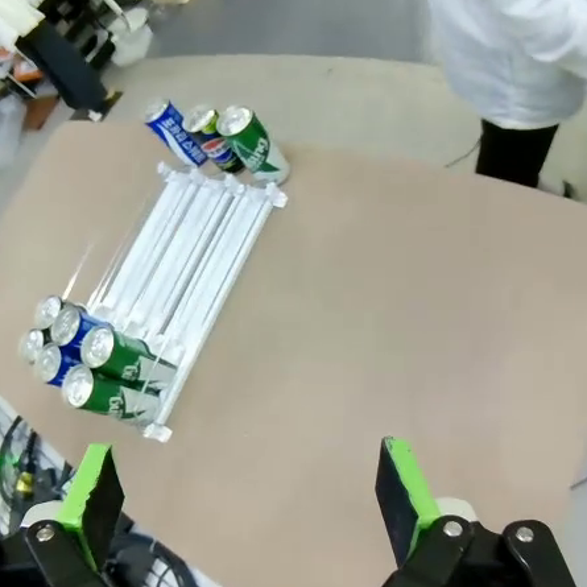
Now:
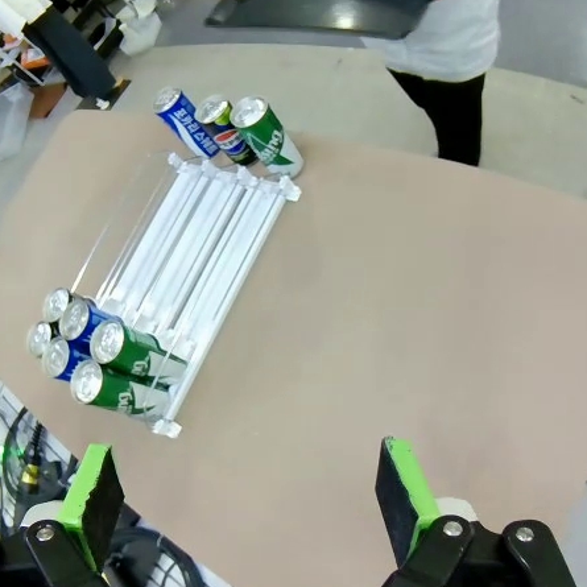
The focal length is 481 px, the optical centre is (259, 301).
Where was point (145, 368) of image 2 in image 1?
[135, 373]
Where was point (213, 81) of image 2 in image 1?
[204, 91]
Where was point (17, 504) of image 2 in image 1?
[12, 512]
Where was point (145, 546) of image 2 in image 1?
[139, 552]
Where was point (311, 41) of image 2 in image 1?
[301, 51]
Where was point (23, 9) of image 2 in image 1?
[15, 22]
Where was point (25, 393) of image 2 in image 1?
[18, 401]
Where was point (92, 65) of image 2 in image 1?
[84, 77]
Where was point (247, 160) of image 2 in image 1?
[234, 168]
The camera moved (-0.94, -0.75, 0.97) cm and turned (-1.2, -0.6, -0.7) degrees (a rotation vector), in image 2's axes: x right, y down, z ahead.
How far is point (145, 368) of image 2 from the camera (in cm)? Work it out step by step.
Match in image 1: (135, 373)
Lens distortion: small
Corrected for the turn = (135, 373) rotated by (1.2, 0.6, 0.7) degrees = (140, 361)
Parallax in y = 361 − 368 = -7 px, too small to triangulate
Depth ≈ 56.8 cm
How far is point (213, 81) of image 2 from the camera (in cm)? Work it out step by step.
Match in image 1: (204, 91)
Lens distortion: too large to triangulate
Depth ≈ 222.3 cm
